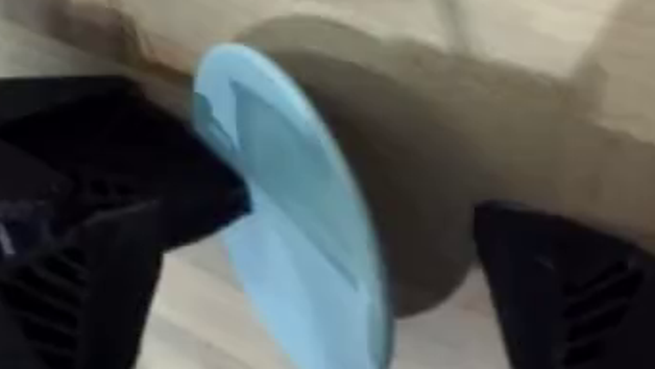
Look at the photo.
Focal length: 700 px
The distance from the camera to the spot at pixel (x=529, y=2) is 17 centimeters.
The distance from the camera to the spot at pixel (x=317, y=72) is 22 centimeters.
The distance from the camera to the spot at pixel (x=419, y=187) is 22 centimeters.
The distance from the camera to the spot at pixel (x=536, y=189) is 19 centimeters.
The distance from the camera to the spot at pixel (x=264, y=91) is 20 centimeters.
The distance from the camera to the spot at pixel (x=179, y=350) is 35 centimeters.
